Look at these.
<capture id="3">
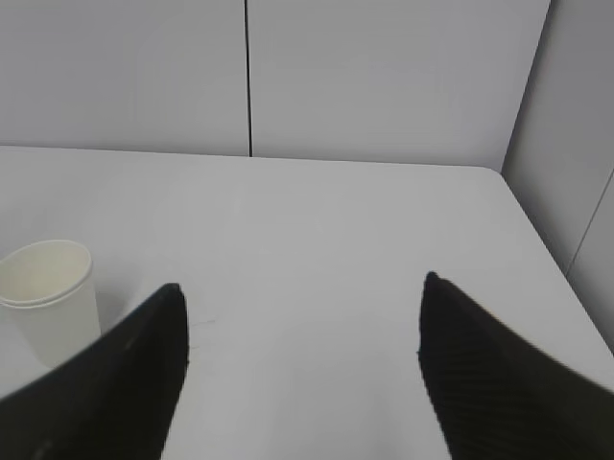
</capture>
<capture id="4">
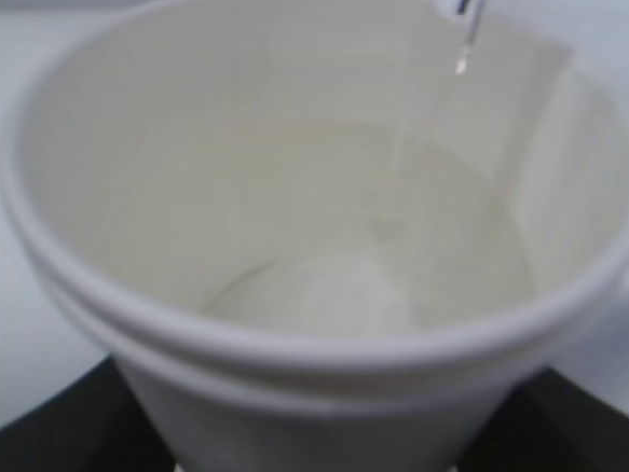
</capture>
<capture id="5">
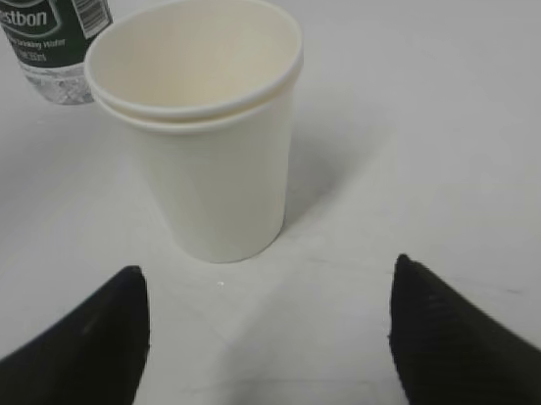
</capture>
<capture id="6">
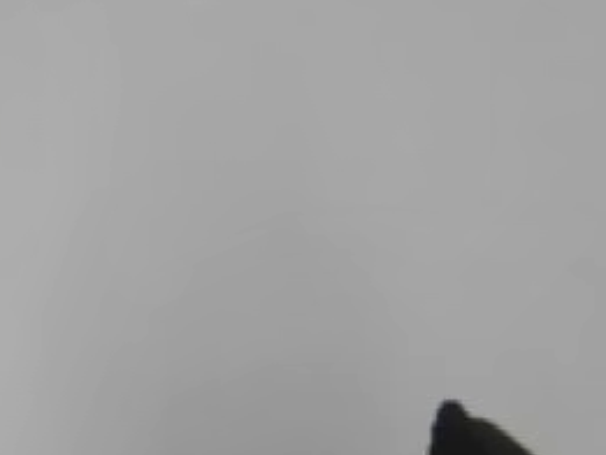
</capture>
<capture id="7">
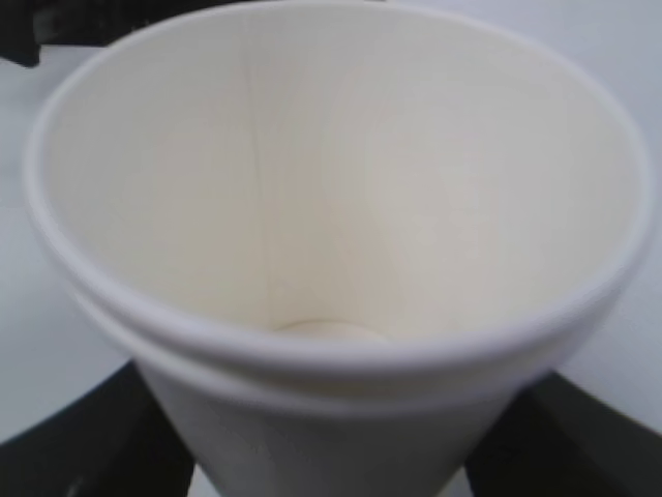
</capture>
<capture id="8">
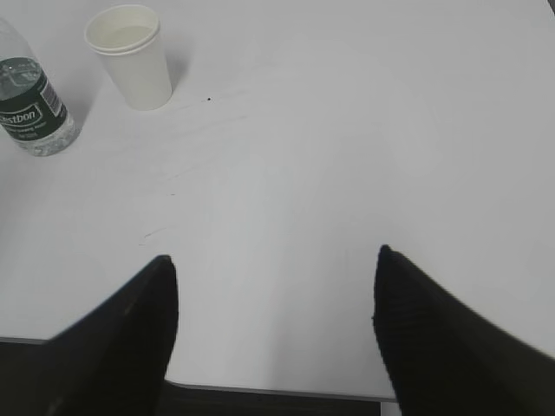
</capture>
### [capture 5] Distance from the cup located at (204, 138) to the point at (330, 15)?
0.247 m or so.

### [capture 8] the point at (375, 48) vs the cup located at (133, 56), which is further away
The point at (375, 48) is more distant.

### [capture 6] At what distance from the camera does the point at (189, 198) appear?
Somewhere near 0.415 m.

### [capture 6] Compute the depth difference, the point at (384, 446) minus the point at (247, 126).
I'd say -0.073 m.

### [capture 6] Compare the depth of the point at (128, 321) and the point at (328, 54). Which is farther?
It's the point at (328, 54).

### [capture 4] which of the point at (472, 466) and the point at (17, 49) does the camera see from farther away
The point at (17, 49) is farther.

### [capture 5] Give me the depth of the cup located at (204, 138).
0.147 m, roughly.

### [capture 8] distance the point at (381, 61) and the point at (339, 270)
The distance is about 0.271 m.

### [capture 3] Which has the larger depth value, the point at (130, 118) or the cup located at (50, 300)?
That would be the point at (130, 118).

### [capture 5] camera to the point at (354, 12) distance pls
Roughly 0.354 m.

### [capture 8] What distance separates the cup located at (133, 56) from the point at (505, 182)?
Approximately 0.364 m.

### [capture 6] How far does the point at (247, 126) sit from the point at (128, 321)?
About 0.100 m apart.

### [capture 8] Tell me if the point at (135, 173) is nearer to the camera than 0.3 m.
No.

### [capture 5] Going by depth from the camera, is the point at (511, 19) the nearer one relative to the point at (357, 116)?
No.

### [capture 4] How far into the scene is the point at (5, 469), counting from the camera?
The depth is 0.061 m.

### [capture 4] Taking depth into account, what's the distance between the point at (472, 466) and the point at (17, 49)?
0.328 m or so.

